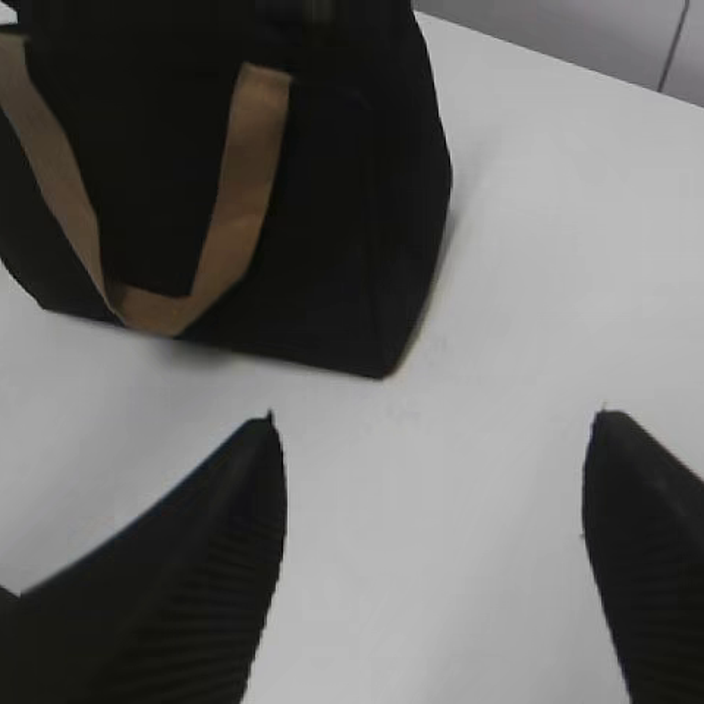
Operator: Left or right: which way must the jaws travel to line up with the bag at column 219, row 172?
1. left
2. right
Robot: 1.
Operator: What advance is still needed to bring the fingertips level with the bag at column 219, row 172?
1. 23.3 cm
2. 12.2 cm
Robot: 1.
